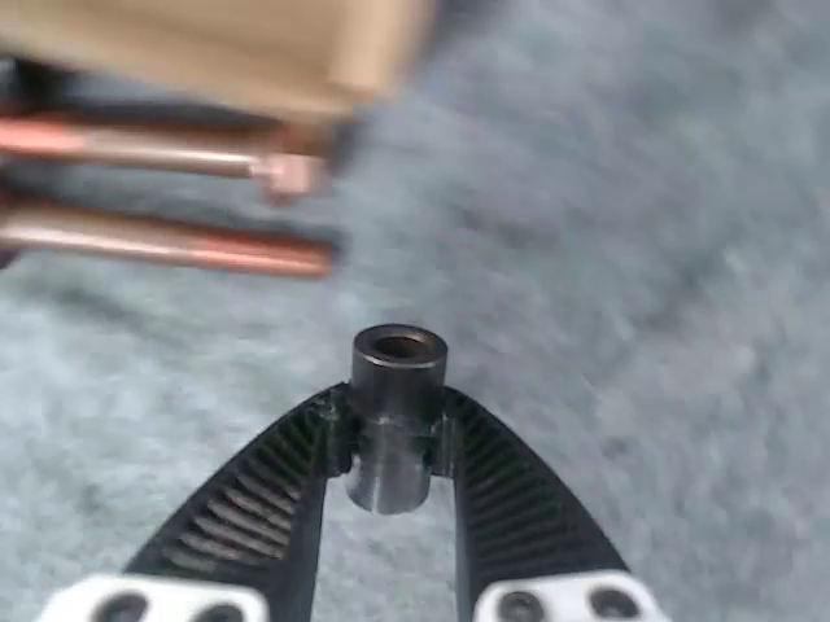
What does the dark metal sleeve at (398, 362) measure across in metres?
About 0.015 meters

What's the length of the vector from the dark metal sleeve at (398, 362) to the long copper hex-head bolt at (33, 223) in metres?
About 0.080 meters

Depth of the dark metal sleeve at (398, 362) from the viewer in metres?
About 0.103 meters

So how far away from us is the long copper hex-head bolt at (33, 223) in this picture in metres?
About 0.117 meters

longest dimension the dark metal sleeve at (398, 362)
I need it in metres.
About 0.036 meters

